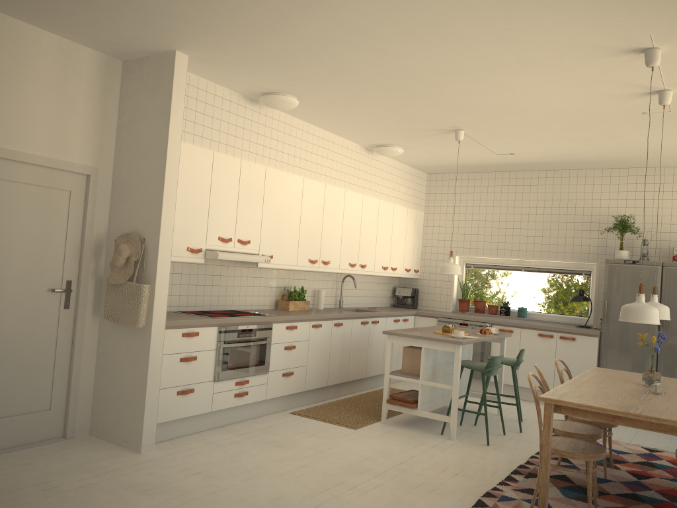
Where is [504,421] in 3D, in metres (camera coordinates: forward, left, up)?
(5.93, -1.68, -1.74)

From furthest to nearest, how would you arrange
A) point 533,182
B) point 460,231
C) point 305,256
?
1. point 460,231
2. point 533,182
3. point 305,256

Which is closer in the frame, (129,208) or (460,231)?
(129,208)

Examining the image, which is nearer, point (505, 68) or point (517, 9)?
point (517, 9)

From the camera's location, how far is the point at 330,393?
6345 mm

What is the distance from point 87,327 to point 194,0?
2514 mm

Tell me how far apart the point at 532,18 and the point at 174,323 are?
316 cm

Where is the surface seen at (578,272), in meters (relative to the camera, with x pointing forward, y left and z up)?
(7.48, -3.07, -0.29)

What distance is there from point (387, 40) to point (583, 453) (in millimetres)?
2829

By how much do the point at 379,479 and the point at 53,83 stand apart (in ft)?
11.7

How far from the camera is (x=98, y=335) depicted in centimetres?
451

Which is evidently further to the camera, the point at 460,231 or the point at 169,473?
the point at 460,231

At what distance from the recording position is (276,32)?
3791 millimetres

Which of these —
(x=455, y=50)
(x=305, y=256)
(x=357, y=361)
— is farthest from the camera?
(x=357, y=361)

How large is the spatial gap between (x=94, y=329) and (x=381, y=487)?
2.44m

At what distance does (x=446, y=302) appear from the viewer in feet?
27.1

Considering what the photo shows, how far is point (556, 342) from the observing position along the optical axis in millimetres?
6879

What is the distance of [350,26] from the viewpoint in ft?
11.9

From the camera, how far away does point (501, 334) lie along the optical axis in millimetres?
6091

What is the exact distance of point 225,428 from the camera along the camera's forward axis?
492 cm

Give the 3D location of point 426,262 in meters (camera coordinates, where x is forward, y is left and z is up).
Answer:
(8.46, -1.26, -0.18)

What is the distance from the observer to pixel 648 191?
696 centimetres

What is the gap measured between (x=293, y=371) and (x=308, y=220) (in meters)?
1.56
